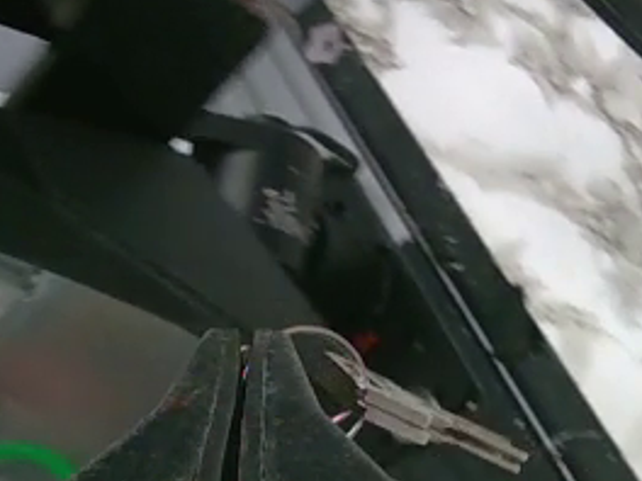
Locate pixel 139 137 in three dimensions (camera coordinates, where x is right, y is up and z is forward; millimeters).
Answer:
(-40, 23, 211)

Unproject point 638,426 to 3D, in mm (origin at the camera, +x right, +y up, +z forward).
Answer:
(137, -80, 417)

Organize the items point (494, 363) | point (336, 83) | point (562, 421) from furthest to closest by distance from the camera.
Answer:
point (336, 83), point (494, 363), point (562, 421)

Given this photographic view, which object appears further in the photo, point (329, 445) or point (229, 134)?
point (229, 134)

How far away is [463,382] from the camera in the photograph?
18.96 inches

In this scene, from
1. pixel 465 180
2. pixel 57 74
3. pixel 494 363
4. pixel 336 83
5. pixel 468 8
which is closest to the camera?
pixel 57 74

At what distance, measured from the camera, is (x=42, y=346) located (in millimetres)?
741

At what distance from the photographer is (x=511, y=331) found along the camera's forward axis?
480 mm

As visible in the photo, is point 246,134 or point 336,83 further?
point 336,83

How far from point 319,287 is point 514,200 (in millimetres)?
113

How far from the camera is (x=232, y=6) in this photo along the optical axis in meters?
0.198

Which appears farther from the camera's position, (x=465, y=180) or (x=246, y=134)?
(x=465, y=180)

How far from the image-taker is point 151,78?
0.202 meters

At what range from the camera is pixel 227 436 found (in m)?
0.100

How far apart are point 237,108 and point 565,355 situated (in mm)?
346

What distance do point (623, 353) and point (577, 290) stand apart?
41 millimetres

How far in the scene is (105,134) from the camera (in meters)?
0.202

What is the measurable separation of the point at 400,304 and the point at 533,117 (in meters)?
0.125

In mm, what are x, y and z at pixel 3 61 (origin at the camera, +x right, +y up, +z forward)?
(-233, 131, 690)

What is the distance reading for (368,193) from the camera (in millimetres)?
583

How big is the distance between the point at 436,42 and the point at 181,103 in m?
0.406

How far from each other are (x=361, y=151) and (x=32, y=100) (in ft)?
1.397

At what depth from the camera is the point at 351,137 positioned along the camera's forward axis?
2.018 feet
